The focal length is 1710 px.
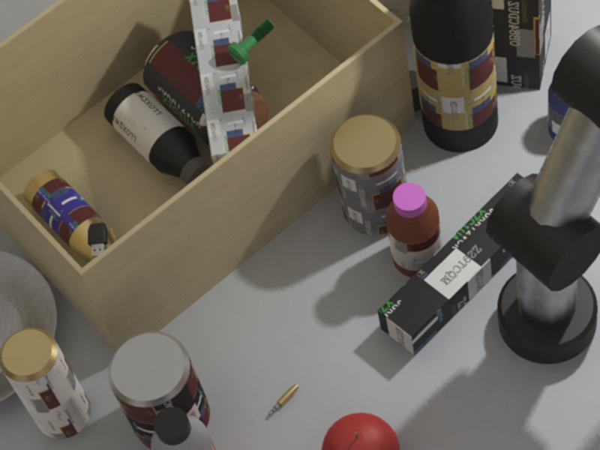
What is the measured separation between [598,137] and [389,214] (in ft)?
0.906

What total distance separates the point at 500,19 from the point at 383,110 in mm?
143

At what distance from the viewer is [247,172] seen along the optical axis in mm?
1565

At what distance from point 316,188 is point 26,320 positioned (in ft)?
1.020

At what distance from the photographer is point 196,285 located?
1.636 meters

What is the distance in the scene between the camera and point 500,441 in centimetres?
154.0

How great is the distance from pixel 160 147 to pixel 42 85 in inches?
5.35

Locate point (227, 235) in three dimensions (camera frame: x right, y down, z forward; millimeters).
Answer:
(-69, 10, 1615)

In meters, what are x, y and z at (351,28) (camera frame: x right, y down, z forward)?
(0.051, -0.194, 1.684)

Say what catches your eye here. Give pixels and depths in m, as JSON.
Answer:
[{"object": "box", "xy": [223, 75], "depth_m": 1.643}, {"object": "can", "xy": [154, 381], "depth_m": 1.492}]

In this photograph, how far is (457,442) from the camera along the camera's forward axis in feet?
5.069

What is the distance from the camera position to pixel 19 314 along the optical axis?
5.473 ft

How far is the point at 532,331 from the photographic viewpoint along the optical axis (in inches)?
61.12

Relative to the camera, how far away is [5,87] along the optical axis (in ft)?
5.478

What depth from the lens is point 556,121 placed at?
1.660m

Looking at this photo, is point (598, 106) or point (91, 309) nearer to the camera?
point (598, 106)

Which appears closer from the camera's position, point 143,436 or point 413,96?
point 143,436

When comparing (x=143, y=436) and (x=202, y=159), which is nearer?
(x=143, y=436)
